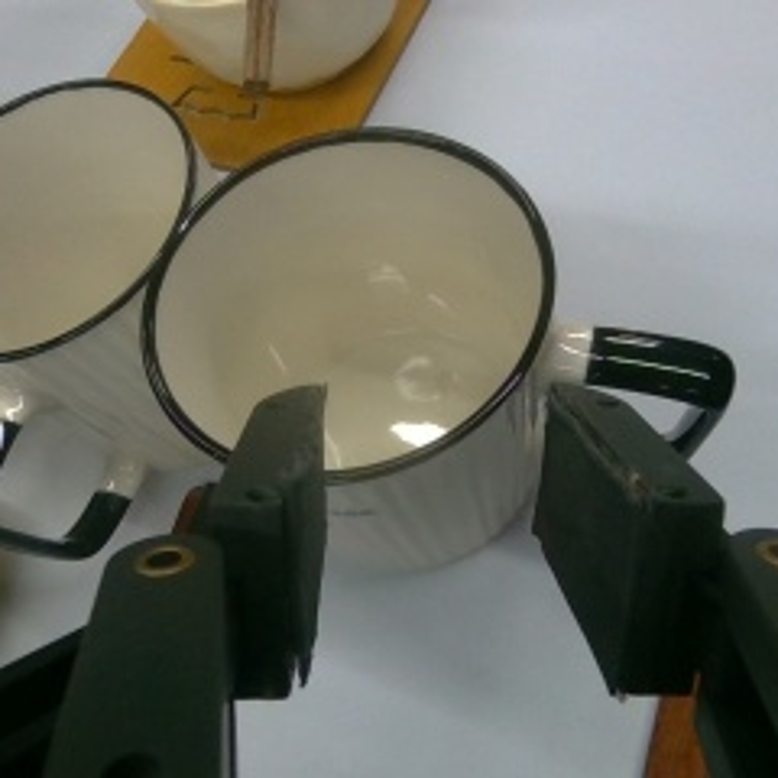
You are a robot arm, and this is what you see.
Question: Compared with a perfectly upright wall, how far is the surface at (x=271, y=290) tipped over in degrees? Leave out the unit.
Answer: 1

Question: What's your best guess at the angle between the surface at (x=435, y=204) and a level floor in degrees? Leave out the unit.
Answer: 85

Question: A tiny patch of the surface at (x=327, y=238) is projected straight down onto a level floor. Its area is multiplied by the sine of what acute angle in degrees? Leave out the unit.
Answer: 3

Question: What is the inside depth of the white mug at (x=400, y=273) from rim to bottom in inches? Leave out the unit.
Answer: 3.5

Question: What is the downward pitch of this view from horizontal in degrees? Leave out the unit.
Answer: 64

